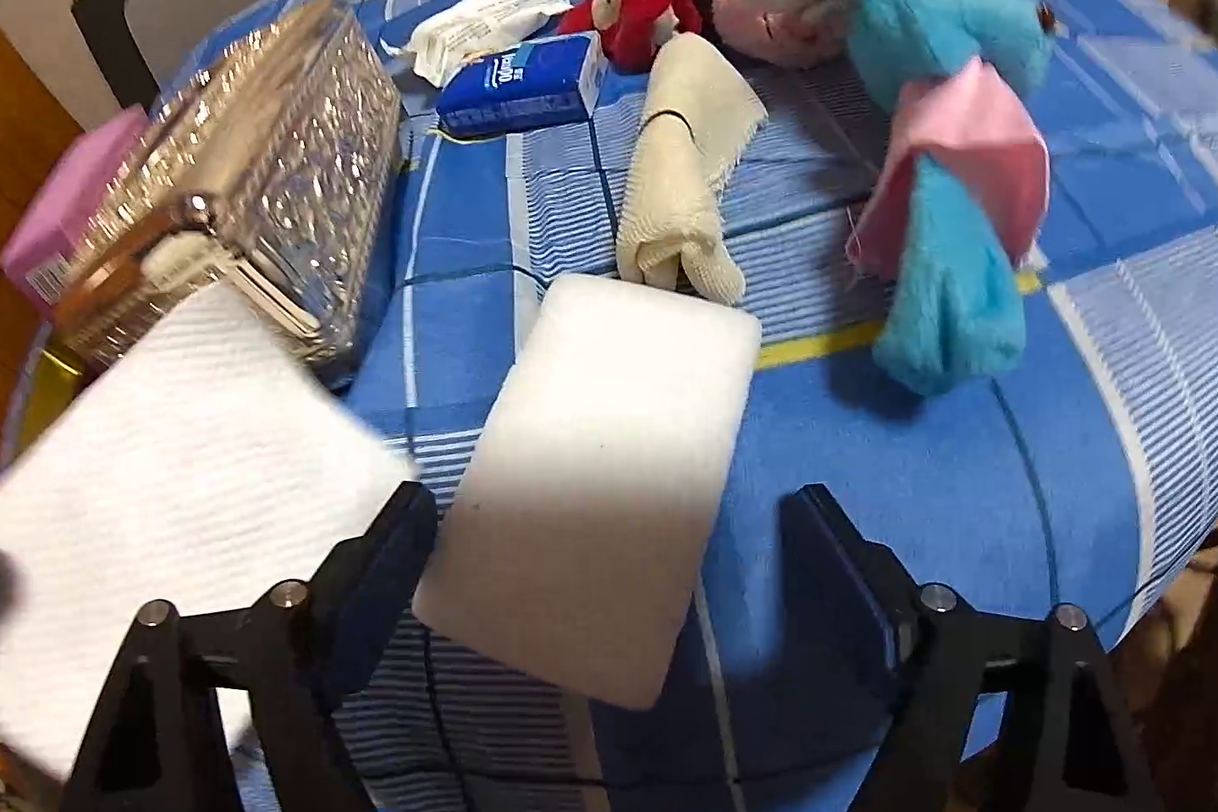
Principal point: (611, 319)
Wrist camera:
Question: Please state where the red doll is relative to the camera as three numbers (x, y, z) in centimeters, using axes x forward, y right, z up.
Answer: (20.6, 1.4, 15.1)

